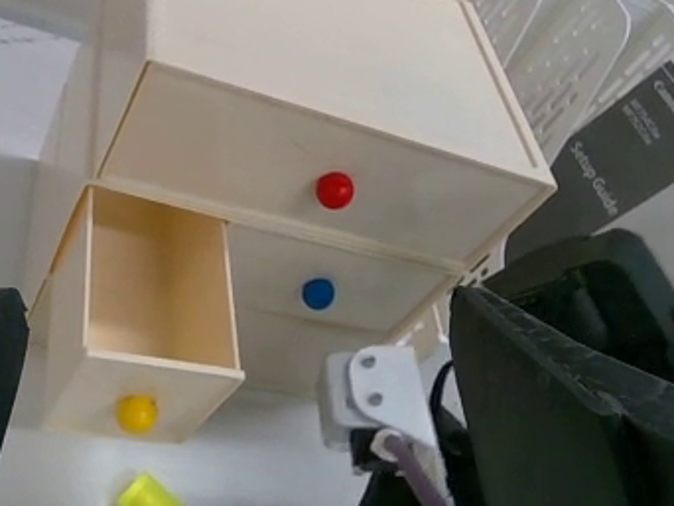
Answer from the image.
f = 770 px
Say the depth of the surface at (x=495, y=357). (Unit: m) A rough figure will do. 0.12
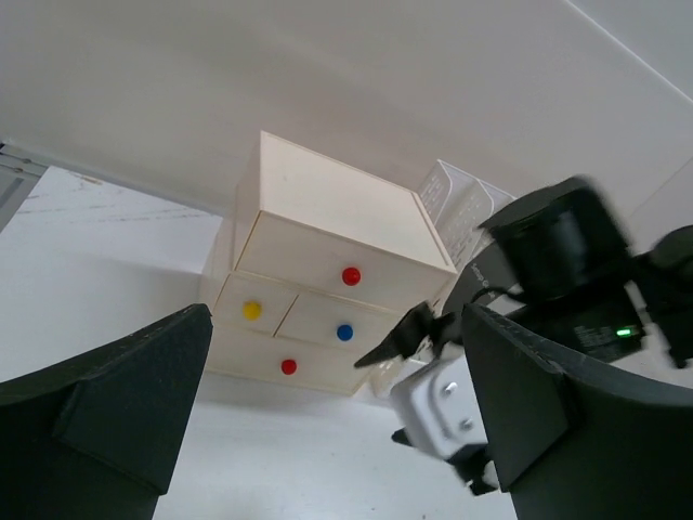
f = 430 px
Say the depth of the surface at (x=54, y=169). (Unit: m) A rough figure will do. 0.63
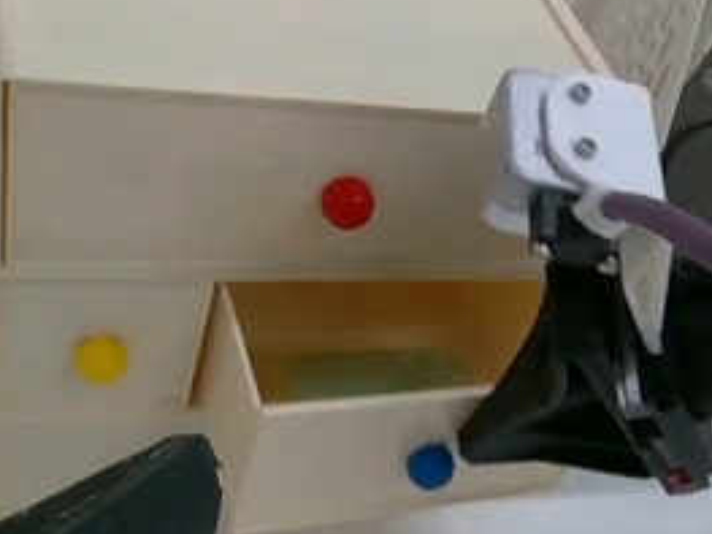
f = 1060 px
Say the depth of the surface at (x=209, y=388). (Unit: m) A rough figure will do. 0.43
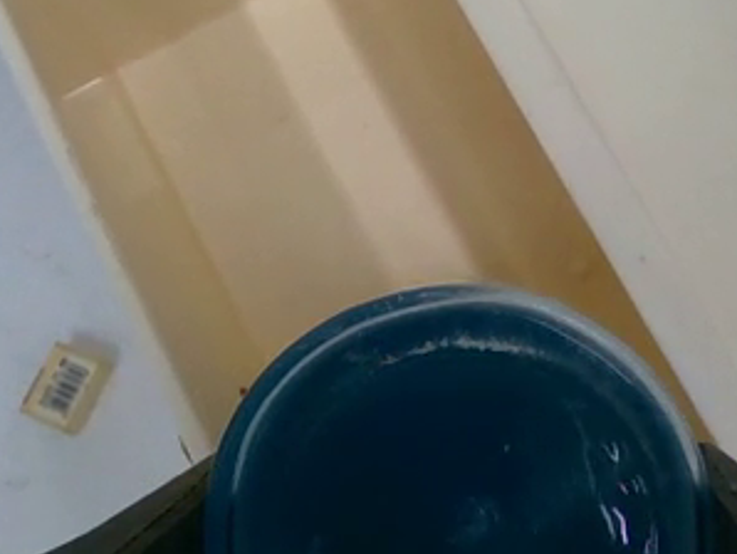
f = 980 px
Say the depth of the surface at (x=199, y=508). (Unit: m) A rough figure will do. 0.12
